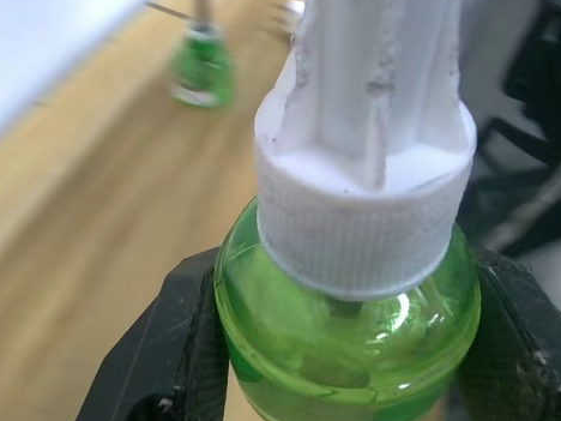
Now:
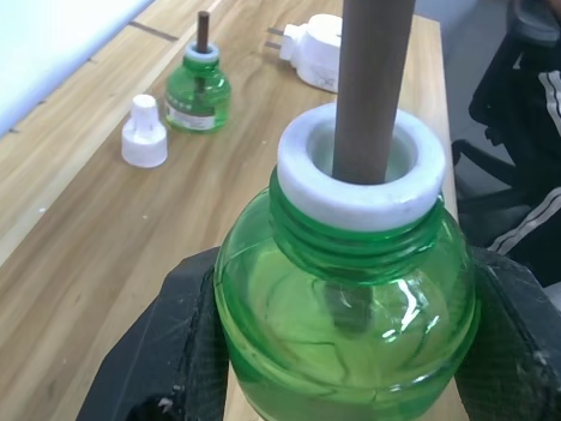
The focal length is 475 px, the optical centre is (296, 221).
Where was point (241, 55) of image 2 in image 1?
[249, 31]
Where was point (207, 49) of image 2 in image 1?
[208, 28]
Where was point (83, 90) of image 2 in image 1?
[101, 68]
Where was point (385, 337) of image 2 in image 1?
moved
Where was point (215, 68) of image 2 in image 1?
[216, 47]
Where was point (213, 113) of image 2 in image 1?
[216, 89]
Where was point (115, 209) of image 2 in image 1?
[124, 175]
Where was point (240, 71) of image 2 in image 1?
[247, 48]
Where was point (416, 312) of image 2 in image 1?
moved
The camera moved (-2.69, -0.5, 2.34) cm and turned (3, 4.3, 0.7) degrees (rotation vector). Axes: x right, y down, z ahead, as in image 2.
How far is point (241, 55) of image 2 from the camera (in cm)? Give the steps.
Match in image 1: (249, 31)
Lens distortion: small
Corrected for the turn = (249, 31) rotated by (-3, -4.3, -0.7) degrees = (212, 58)
Shift in x = 212 - 241 = -29 px
Pixels from centre = 212 - 296 = -84 px
Depth = (focal length * move right - pixels from centre * move ahead) / shift = (475 * (-2.69) - (-84) * 2.34) / (-29) = (-1277.75 - (-196.56)) / (-29) = -1081.19 / (-29) = 37.3 cm
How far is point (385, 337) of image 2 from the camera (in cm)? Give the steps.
Match in image 1: it moved, so can't triangulate
Depth by eye ≈ 6.8 cm
